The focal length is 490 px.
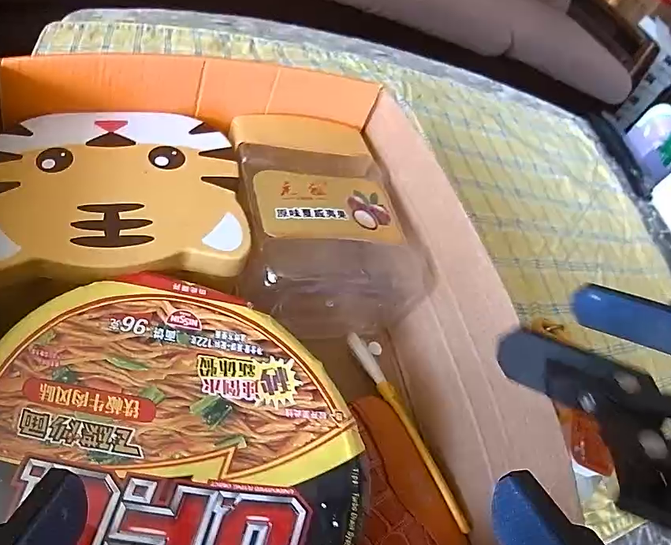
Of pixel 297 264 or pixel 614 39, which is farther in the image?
pixel 614 39

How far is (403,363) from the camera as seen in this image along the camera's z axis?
0.279 m

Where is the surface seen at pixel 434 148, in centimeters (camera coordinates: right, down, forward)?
(9.4, -11.8, 44.4)

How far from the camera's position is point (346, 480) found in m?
0.177

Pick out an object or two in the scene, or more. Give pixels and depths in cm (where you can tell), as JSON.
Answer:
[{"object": "orange leather case", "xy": [409, 529], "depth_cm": 20.4}, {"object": "tiger-shaped tin", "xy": [109, 198], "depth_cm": 20.5}, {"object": "yellow brush", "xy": [418, 442], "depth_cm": 23.8}, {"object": "orange cardboard box", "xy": [457, 333], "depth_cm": 24.5}, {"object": "UFO noodle bowl", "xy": [158, 459], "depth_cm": 15.4}, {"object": "clear brown packet", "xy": [331, 223]}]

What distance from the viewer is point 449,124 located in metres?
0.483

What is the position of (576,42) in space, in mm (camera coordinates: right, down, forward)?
(733, -711, 1224)

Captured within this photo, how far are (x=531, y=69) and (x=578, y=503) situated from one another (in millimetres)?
1274

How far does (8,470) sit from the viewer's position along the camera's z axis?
0.412 ft

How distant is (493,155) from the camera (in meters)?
0.493

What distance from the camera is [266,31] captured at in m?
0.473

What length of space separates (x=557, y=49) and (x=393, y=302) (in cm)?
127.5

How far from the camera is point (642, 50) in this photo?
4.248 ft

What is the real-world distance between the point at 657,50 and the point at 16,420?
1889 millimetres

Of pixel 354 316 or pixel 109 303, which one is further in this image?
pixel 354 316

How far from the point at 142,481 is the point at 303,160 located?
0.184 meters

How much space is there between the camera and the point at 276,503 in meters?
0.163

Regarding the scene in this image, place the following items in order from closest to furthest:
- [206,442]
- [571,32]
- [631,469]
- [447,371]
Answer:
[631,469] < [206,442] < [447,371] < [571,32]
